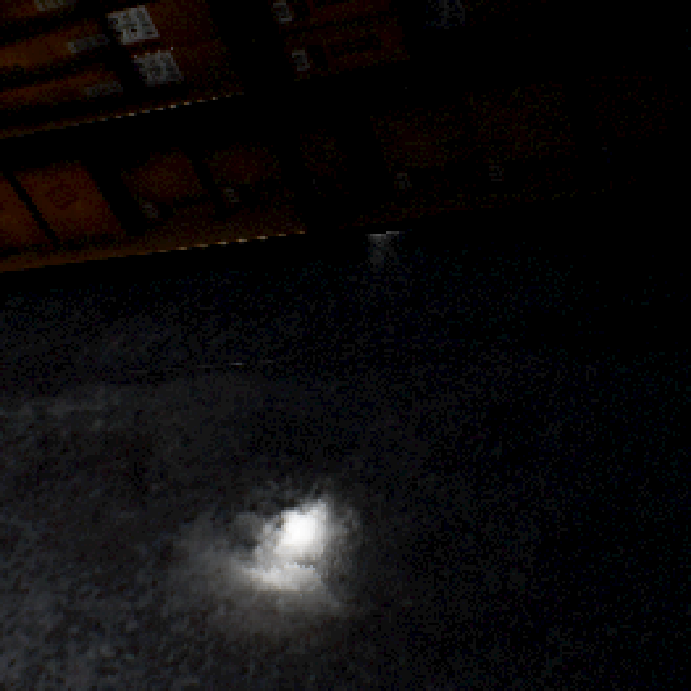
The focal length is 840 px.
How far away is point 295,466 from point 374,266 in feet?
2.00

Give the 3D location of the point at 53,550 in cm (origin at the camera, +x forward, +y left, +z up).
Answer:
(188, 60, -41)

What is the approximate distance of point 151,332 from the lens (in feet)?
7.54

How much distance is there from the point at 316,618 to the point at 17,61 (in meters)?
1.47

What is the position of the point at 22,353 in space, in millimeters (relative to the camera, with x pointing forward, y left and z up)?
(2431, 886, -2)

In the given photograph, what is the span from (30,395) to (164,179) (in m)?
0.66

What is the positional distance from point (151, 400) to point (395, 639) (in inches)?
35.9

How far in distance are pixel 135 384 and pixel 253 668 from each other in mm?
862

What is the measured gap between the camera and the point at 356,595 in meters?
1.55

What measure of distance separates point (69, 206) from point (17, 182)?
0.53 feet

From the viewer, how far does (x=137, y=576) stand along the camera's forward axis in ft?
5.74

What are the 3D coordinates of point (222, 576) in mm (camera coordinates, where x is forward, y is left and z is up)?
(1679, 225, -418)

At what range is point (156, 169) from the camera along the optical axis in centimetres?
231

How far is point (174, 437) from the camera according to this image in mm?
1987

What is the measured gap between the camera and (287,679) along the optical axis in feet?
4.90

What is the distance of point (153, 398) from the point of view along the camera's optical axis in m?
2.11

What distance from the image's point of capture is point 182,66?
196 centimetres

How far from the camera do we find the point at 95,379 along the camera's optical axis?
7.34 feet
